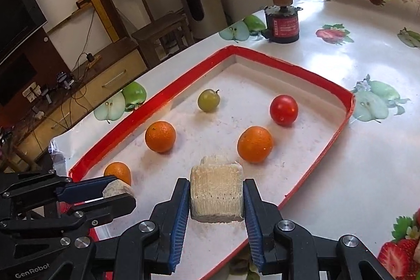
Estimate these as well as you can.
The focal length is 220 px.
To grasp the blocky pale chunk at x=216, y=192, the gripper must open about 2.7cm.
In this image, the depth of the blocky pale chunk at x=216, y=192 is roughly 10.8cm.
